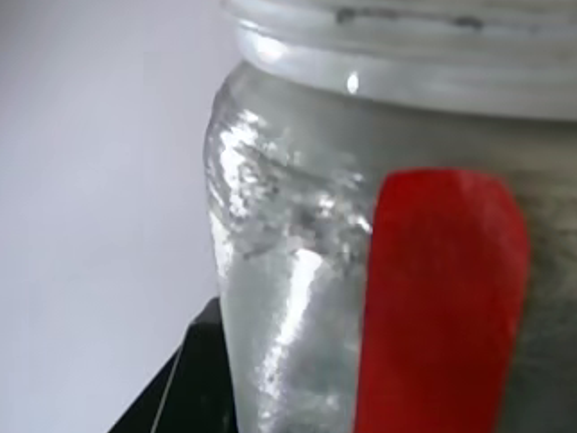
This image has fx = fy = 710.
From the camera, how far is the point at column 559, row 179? 50 mm
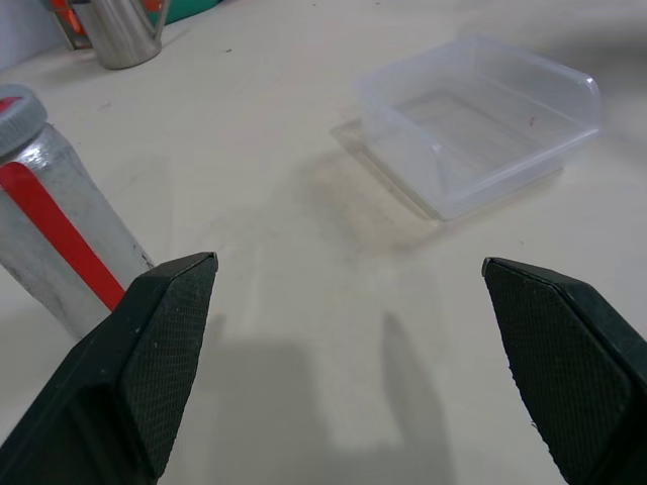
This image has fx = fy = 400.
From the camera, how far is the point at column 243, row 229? 222 mm
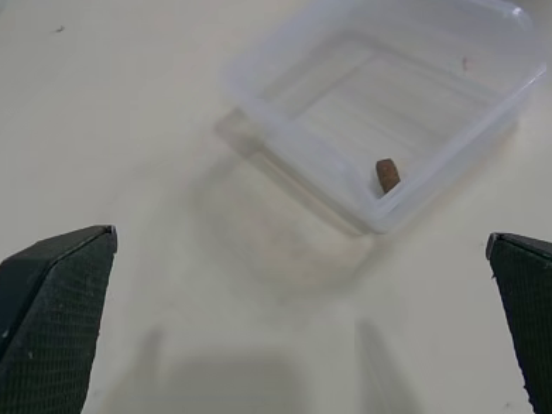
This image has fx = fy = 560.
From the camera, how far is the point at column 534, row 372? 89 mm
